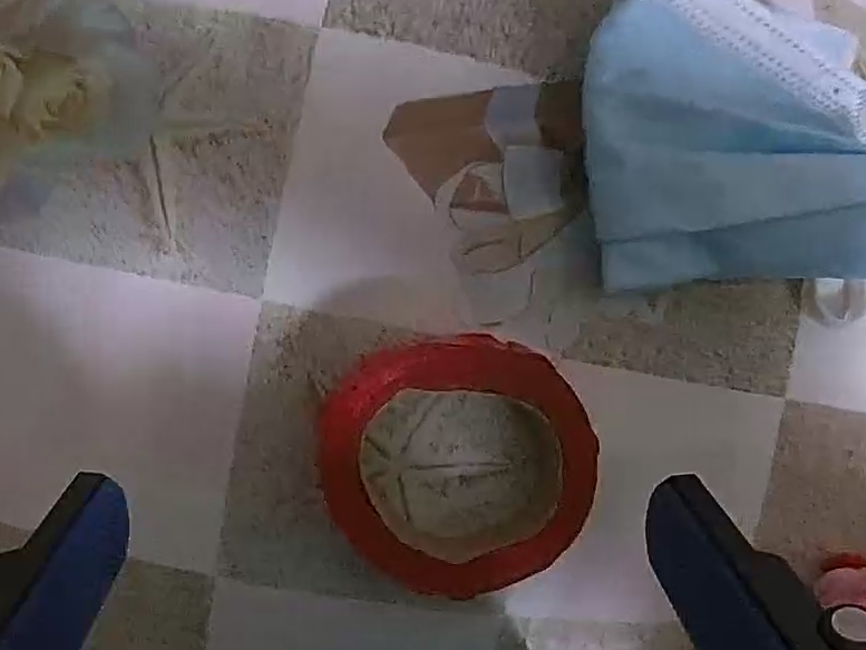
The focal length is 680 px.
If this photo were mirrored by mistake, on which side of the red tape roll would the blue face mask appear, left or right?
Answer: left
To bring the blue face mask horizontally closer to the red tape roll, is moving it leftward in the image the wrong way?
Answer: no
